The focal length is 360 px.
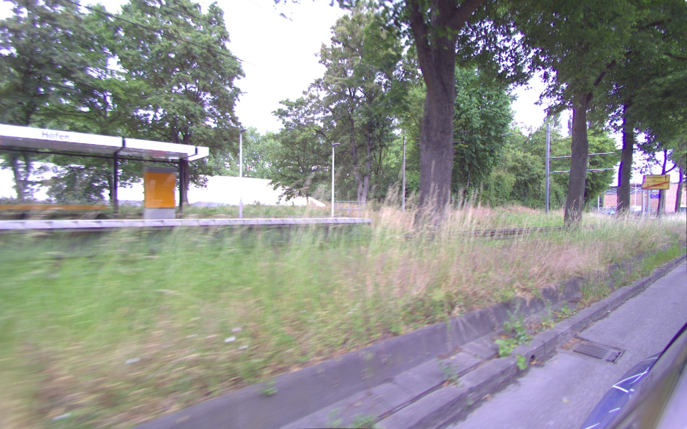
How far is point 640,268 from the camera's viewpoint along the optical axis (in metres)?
7.71

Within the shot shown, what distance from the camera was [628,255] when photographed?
837cm

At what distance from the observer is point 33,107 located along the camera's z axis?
14.7 metres

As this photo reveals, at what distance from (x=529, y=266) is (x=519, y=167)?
134 feet

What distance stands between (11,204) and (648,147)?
1094 inches

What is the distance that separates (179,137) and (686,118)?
28742mm

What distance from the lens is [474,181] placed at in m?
32.5

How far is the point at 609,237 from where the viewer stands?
338 inches

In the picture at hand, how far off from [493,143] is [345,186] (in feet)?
41.2

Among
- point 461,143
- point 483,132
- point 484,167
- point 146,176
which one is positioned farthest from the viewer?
point 484,167

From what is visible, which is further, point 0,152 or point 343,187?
point 343,187

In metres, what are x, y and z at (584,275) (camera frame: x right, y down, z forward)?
(4.07, 1.04, 5.89)

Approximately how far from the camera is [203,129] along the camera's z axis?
62.4 feet

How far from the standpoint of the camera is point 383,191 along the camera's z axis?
26.0 meters

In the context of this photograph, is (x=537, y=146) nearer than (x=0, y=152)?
No

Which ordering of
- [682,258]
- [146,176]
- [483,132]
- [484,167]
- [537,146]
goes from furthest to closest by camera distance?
[537,146], [484,167], [483,132], [146,176], [682,258]

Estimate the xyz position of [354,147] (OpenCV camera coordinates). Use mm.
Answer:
(1082, -4107, 24204)

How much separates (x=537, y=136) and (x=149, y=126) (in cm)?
5026

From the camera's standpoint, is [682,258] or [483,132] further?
[483,132]

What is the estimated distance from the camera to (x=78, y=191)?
52.3 feet

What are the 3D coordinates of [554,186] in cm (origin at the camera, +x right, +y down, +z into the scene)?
(2737, -294, 4512)

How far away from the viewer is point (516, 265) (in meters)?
5.33

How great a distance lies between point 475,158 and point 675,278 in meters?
22.8
